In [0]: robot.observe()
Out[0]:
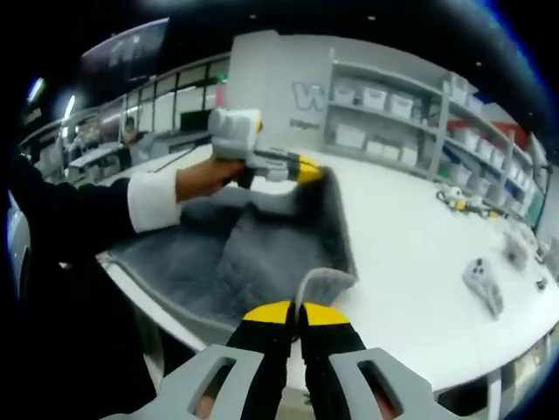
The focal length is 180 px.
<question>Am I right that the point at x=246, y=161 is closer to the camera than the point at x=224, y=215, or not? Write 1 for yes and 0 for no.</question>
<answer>1</answer>
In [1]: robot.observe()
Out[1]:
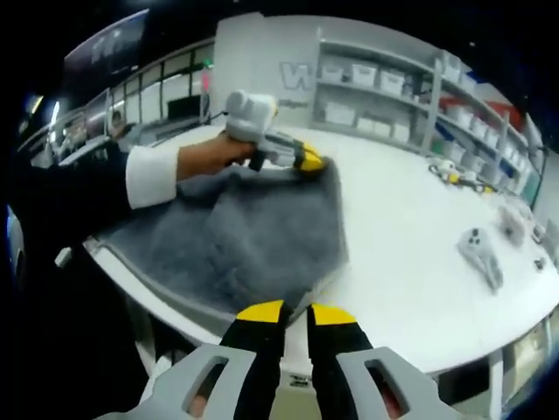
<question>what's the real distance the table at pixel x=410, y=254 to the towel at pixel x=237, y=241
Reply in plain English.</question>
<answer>230 millimetres or so.</answer>
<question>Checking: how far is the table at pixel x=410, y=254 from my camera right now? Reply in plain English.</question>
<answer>About 218 millimetres.</answer>
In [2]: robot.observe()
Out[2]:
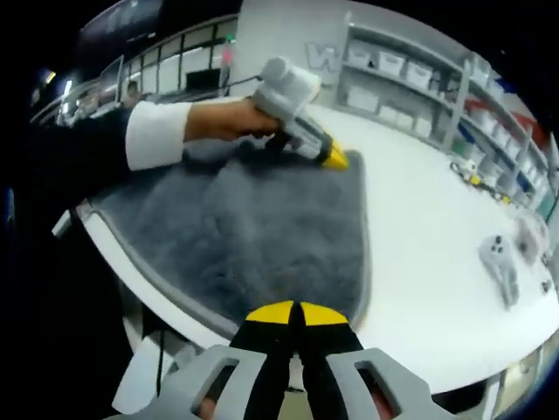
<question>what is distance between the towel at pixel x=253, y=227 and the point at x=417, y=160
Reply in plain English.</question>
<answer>Somewhere around 561 millimetres.</answer>
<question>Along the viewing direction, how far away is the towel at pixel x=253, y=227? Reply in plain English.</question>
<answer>Close to 161 millimetres.</answer>
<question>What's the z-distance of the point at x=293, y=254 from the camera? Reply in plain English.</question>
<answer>The camera is 148 millimetres from the point at x=293, y=254.</answer>
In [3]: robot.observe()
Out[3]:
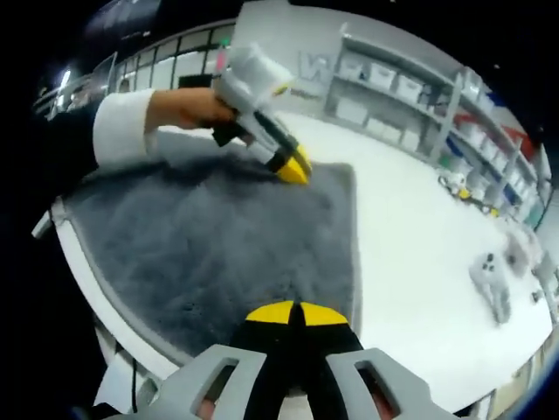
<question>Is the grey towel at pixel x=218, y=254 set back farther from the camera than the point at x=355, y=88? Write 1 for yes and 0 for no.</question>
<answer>0</answer>
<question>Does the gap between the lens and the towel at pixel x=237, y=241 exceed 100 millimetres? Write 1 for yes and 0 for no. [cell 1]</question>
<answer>1</answer>
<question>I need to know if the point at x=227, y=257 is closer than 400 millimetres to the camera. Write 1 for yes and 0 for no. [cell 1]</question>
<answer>1</answer>
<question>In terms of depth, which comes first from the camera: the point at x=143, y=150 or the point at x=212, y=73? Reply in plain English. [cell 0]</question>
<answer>The point at x=143, y=150 is closest.</answer>
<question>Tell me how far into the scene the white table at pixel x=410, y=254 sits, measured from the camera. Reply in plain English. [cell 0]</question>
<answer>The depth is 285 millimetres.</answer>
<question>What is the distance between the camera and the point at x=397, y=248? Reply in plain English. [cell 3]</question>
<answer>It's about 194 millimetres away.</answer>
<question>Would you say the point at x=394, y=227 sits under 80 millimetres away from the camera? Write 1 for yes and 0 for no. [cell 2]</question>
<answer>0</answer>
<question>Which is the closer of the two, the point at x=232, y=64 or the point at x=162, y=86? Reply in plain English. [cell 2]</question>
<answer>The point at x=232, y=64 is closer.</answer>
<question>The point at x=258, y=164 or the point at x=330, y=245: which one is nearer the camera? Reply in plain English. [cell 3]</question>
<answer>Closer: the point at x=330, y=245</answer>
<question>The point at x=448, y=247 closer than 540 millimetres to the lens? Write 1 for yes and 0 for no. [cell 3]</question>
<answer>1</answer>
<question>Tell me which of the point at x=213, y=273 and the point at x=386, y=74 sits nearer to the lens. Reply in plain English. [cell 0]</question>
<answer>It's the point at x=213, y=273.</answer>
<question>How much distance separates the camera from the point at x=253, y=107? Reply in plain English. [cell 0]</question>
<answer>The camera is 2478 millimetres from the point at x=253, y=107.</answer>
